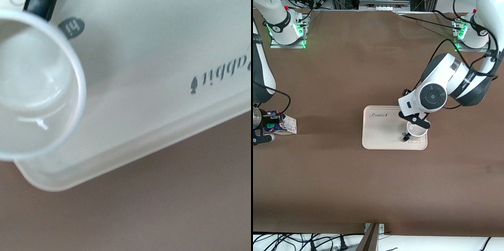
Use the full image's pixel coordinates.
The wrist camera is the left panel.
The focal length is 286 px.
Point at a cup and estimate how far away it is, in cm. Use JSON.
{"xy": [6, 85], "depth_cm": 25.7}
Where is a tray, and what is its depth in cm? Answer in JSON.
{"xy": [197, 33], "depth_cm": 26.0}
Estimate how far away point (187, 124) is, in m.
0.302
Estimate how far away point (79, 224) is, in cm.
34.8
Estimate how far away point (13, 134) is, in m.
0.222
